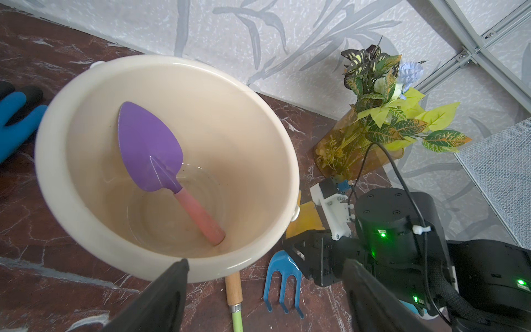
[request] Robot self-check: advance 0.4 m in gripper direction; still short of the cream bucket at pixel x=172, y=62? Yes or no?
[reply] No
[request] Robot self-check: advance 0.07 m in gripper direction; still short of the whole purple trowel at pixel x=151, y=149? Yes or no?
[reply] Yes
[request] how much up/down does the arm need to go, in the gripper's own frame, to face the cream bucket at pixel x=172, y=62 straight on
(in m)
[reply] up by 0.091
[request] Relative to my fingertips, how far to the side is the whole purple trowel at pixel x=151, y=149? (in m)
[reply] left by 0.135
